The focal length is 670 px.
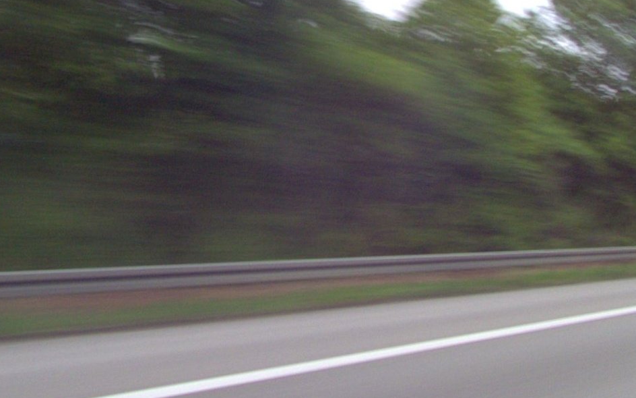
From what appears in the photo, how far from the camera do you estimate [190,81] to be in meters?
13.9

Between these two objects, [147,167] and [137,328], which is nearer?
[137,328]

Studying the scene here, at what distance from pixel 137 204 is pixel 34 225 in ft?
9.50

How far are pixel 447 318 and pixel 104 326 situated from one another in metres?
4.93

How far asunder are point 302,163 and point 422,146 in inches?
202

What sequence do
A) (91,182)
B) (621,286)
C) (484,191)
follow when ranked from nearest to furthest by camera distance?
(91,182) < (621,286) < (484,191)

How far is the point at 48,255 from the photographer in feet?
41.0

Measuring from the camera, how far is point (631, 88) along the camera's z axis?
28.7 m

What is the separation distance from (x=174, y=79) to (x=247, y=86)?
5.59 feet

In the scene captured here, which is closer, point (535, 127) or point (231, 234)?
point (231, 234)

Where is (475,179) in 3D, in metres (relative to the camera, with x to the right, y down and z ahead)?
(5.04, -0.58, 21.33)

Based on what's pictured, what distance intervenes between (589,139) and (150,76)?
19868 millimetres

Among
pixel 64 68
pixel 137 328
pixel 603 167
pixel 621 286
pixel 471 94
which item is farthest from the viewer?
pixel 603 167

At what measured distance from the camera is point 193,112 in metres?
15.8

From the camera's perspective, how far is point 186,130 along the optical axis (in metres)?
15.3

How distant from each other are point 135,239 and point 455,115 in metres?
10.6

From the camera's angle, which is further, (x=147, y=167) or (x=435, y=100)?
(x=435, y=100)

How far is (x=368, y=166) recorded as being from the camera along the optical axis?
850 inches

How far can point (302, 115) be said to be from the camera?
16.7m

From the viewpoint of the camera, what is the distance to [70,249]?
41.2 feet

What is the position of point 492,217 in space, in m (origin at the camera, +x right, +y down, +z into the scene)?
(5.41, 0.56, 20.72)

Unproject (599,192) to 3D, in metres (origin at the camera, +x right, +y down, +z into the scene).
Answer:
(11.30, -0.25, 26.87)

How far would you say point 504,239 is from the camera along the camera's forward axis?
20.5 metres
